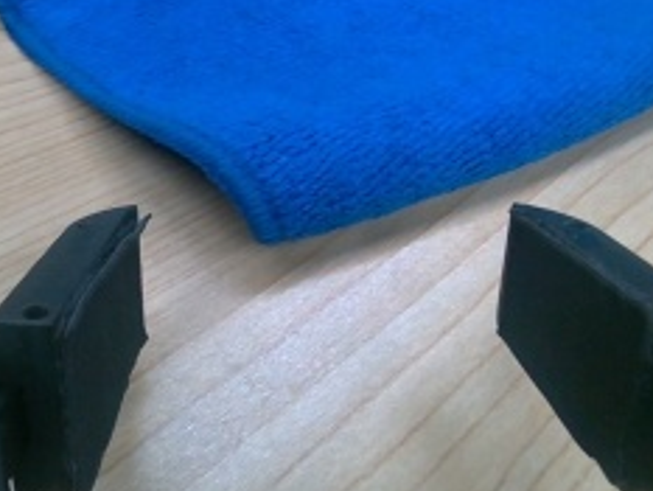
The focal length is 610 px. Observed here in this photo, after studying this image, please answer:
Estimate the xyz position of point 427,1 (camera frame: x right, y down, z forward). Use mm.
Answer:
(30, -73, 182)

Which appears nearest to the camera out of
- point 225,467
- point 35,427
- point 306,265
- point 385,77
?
point 35,427

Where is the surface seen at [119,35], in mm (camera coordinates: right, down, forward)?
(-54, -55, 151)

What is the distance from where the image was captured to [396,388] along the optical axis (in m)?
0.122

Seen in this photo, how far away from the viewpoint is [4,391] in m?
0.063

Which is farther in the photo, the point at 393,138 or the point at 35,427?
the point at 393,138

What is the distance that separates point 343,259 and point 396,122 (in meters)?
0.033

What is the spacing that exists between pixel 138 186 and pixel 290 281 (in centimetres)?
4.0

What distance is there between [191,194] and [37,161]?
3.6cm

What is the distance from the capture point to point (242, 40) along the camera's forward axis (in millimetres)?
158

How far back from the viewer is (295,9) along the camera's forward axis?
0.169 meters

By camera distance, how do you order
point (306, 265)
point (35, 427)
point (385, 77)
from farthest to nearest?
point (385, 77) > point (306, 265) > point (35, 427)

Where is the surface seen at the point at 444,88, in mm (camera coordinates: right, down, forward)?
(28, -38, 150)

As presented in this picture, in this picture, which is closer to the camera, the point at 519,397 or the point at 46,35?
the point at 519,397

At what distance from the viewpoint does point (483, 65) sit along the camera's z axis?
0.533 ft

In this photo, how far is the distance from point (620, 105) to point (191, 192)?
114mm

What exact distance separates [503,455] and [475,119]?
7.2cm

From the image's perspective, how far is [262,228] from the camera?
0.122 m

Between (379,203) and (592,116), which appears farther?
(592,116)

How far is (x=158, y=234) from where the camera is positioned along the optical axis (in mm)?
128

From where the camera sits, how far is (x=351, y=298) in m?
0.130

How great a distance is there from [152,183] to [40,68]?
0.045m

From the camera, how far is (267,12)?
0.544ft
